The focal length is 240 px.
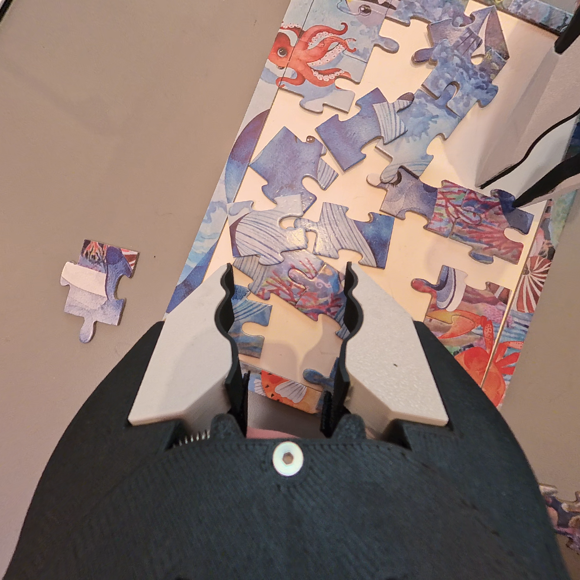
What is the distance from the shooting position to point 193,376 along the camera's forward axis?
2.78 inches

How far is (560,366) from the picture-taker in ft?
0.520

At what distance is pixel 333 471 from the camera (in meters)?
0.048

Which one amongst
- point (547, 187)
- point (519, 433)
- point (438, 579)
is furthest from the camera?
point (519, 433)

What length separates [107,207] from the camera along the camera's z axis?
0.500ft

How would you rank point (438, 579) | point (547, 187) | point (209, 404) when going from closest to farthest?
point (438, 579), point (209, 404), point (547, 187)

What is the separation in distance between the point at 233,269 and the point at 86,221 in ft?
0.316

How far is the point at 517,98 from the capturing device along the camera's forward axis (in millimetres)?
162

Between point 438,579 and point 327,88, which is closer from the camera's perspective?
point 438,579

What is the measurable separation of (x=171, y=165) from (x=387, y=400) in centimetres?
17.3

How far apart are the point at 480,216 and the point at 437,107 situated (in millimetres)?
78

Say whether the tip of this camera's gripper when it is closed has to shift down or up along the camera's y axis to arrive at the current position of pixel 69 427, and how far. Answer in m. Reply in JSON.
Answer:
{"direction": "down", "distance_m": 0.048}

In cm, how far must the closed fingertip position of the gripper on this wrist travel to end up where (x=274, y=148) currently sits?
7.7

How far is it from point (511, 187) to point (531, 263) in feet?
0.170

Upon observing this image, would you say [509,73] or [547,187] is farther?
[509,73]

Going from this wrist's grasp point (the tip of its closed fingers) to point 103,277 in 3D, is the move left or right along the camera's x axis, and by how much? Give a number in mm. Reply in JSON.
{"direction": "left", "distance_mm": 115}

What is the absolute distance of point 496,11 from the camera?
16.4 cm

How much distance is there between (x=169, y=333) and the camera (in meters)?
0.086

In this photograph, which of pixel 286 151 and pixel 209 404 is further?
pixel 286 151

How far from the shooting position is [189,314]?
0.309 feet

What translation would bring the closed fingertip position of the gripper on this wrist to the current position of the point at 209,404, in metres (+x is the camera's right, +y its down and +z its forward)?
(-0.022, 0.046, -0.086)

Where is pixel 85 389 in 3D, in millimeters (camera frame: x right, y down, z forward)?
(-125, 61, 148)

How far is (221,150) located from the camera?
0.156 metres

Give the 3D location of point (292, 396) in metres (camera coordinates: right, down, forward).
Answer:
(0.002, 0.066, 0.152)

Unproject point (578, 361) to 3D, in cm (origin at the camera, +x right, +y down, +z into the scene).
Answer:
(18.8, 4.6, 15.9)

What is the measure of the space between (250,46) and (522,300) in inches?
9.56

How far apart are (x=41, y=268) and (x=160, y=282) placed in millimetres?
73
